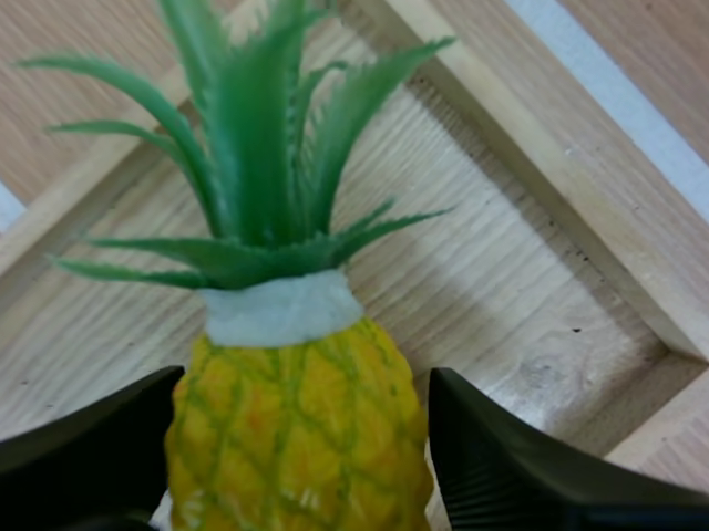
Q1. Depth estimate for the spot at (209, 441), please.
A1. ~7.7 centimeters

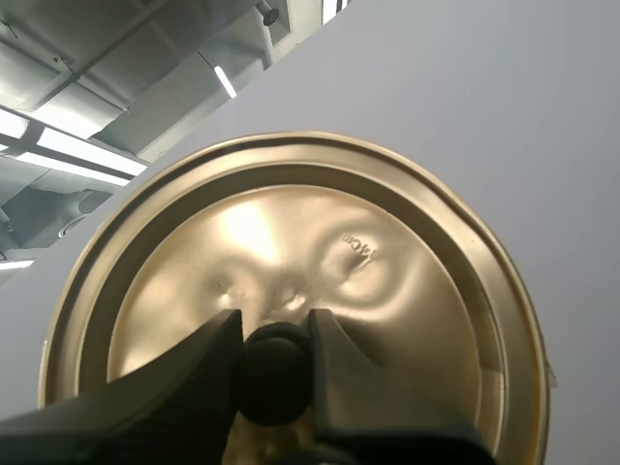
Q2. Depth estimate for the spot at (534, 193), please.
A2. ~29.6 centimeters

